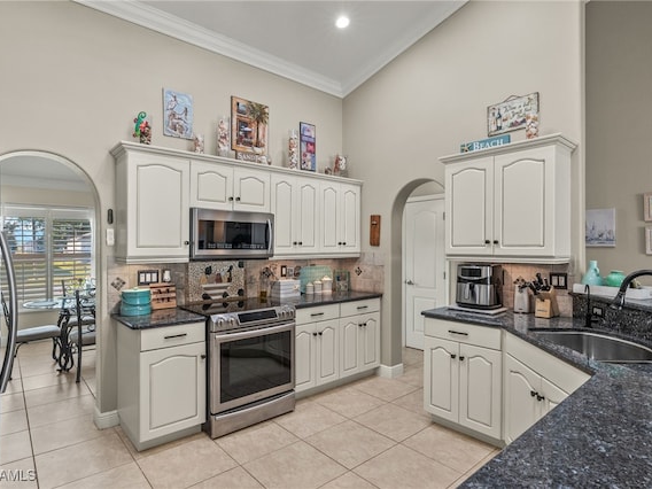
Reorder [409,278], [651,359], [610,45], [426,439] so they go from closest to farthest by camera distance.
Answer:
1. [651,359]
2. [426,439]
3. [610,45]
4. [409,278]

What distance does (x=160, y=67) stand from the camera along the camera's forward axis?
3.33 meters

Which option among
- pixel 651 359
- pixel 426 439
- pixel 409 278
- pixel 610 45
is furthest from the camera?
pixel 409 278

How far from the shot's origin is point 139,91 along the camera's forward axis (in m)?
3.22

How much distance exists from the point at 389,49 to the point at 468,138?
4.83ft

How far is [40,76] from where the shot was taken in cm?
277

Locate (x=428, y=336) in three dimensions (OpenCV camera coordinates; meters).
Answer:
(0.86, 0.78, 3.09)

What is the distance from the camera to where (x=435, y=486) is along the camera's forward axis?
7.54 feet

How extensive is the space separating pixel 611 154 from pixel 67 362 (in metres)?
6.34

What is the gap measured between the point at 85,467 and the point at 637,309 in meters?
3.68

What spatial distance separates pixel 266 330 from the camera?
10.5 ft

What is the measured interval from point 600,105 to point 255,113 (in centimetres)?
342

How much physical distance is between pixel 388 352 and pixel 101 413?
2.84 meters

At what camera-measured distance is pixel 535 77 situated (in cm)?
304

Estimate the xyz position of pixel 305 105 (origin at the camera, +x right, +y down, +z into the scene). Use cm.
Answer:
(-24, -168, 444)

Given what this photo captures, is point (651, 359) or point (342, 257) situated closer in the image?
point (651, 359)

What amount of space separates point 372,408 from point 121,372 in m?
2.20

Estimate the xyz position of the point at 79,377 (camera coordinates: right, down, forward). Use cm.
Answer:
(-279, 150, 414)

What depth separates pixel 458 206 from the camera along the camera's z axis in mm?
3180

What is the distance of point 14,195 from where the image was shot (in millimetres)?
5877

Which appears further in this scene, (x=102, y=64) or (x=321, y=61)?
(x=321, y=61)

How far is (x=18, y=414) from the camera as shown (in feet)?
10.8

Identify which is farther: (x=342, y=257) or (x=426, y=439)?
(x=342, y=257)
